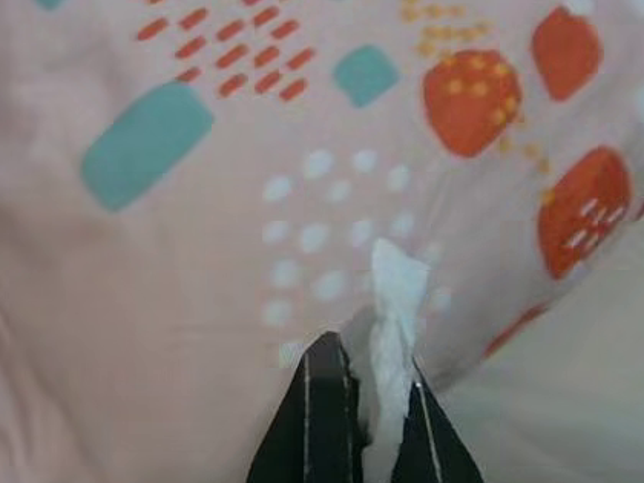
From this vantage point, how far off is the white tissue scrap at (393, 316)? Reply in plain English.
9 cm.
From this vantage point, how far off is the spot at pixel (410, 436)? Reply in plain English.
8 cm.
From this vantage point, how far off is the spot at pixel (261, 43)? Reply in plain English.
17 cm.
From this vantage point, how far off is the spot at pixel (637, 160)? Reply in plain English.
21 cm.
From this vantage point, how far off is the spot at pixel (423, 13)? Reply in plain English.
18 cm.
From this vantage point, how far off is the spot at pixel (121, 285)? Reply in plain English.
16 cm.
